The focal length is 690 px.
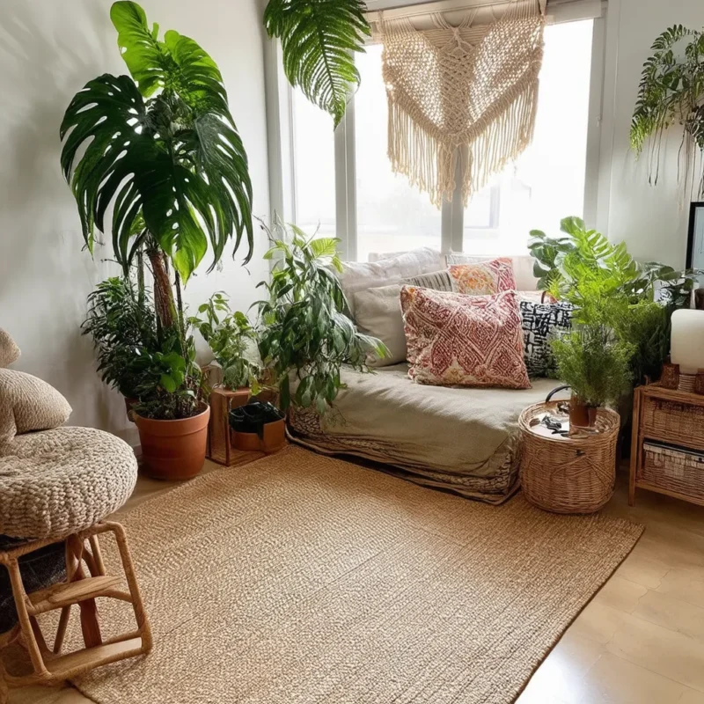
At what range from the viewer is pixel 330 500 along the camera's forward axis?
257 centimetres

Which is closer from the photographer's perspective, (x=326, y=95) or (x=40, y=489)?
(x=40, y=489)

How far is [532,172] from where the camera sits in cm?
312

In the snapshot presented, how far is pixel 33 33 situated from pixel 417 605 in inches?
92.4

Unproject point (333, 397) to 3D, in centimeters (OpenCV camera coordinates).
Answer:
(-8, 19, 290)

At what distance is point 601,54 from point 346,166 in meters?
1.28

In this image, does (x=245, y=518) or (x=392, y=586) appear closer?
(x=392, y=586)

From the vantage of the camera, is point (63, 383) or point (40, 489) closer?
point (40, 489)

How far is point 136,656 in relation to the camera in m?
1.74

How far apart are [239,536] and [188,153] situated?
1355 millimetres

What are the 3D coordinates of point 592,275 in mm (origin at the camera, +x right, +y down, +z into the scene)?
(941, -301, 2715)

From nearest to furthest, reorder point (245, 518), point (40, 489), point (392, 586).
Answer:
point (40, 489), point (392, 586), point (245, 518)

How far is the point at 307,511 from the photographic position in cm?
249

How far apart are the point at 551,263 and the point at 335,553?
5.05 feet

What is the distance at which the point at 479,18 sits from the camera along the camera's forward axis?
3018 millimetres

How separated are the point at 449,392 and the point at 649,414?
0.74 metres

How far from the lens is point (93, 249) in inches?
109

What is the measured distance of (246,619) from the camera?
73.8 inches

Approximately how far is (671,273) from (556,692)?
5.40 feet

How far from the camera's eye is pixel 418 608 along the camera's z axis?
6.28 ft

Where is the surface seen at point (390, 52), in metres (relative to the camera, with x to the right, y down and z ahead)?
(0.18, -1.39, 3.23)

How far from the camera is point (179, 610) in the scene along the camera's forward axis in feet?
6.31

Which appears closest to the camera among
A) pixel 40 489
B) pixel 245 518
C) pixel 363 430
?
pixel 40 489
